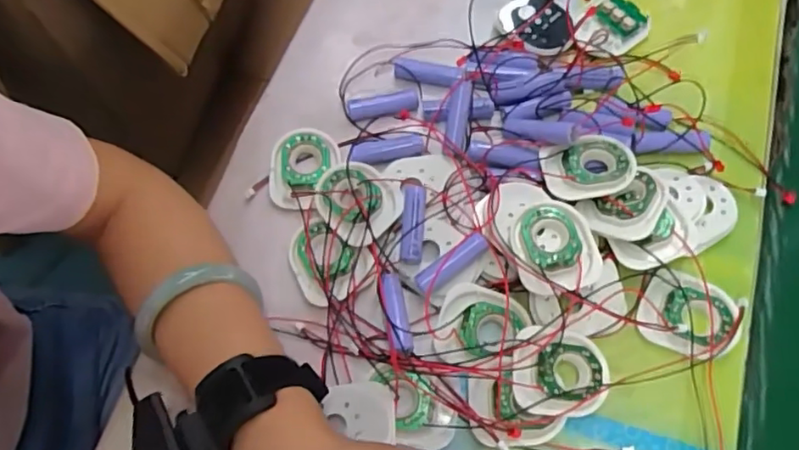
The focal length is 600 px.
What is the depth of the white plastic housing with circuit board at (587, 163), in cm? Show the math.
Edges: (540, 167), (637, 167)
True size ≈ 6.1 cm
Apparent size = 637 − 540 = 97 px
Distance from the camera = focal length × true size ÷ apparent size = 600 × 6.1 ÷ 97 = 37.7 cm
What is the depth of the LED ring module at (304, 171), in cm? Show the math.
Edges: (304, 128), (304, 209)
True size ≈ 5.5 cm
Apparent size = 209 − 128 = 81 px
Distance from the camera = focal length × true size ÷ apparent size = 600 × 5.5 ÷ 81 = 40.7 cm
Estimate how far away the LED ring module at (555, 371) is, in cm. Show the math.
Edges: (512, 373), (609, 373)
True size ≈ 5.6 cm
Apparent size = 609 − 512 = 97 px
Distance from the camera = focal length × true size ÷ apparent size = 600 × 5.6 ÷ 97 = 34.6 cm
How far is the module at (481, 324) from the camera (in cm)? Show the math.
Edges: (447, 294), (531, 324)
True size ≈ 5.3 cm
Apparent size = √((531 − 447)² + (324 − 294)²) = 89 px
Distance from the camera = focal length × true size ÷ apparent size = 600 × 5.3 ÷ 89 = 35.7 cm
